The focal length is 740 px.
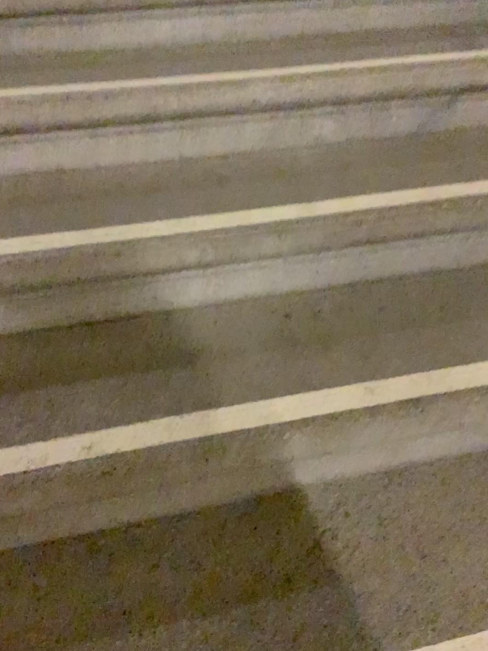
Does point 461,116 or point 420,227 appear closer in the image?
point 420,227

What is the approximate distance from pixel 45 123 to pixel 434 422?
2.90 feet

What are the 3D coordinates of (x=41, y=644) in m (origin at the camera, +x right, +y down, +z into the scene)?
(-0.25, 0.39, 0.92)

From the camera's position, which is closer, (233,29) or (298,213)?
(298,213)

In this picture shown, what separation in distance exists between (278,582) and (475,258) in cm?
69

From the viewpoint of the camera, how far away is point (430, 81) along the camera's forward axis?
1482mm

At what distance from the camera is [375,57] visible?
5.05ft

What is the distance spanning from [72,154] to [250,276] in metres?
0.41

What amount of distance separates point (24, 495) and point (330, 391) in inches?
17.0

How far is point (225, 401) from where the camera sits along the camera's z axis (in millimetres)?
1053

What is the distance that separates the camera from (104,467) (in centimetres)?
98

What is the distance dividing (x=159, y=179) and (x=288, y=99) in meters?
0.32

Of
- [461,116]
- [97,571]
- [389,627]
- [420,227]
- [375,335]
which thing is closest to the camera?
[389,627]

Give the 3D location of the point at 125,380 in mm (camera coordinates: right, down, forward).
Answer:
(-175, 81, 1094)

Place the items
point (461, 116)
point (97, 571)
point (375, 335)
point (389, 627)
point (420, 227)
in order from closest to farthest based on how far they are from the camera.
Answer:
point (389, 627) < point (97, 571) < point (375, 335) < point (420, 227) < point (461, 116)

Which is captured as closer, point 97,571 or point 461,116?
point 97,571

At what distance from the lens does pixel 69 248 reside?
3.73 feet

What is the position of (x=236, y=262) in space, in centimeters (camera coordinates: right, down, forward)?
(-1, -11, 127)

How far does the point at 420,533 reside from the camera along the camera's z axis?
1.05 meters

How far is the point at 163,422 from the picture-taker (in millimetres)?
1010

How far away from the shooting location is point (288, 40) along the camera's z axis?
5.19 ft

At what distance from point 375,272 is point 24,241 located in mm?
605

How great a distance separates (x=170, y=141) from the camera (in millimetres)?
1430
